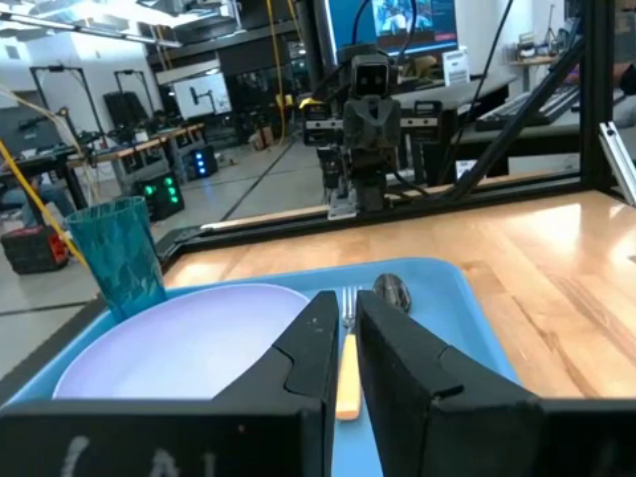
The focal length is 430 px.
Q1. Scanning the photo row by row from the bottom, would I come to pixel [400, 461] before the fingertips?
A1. yes

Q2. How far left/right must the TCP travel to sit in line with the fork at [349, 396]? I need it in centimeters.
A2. right 2.3 cm

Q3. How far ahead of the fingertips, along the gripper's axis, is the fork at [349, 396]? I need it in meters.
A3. 0.186 m

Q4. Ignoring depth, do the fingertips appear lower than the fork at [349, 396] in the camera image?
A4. no

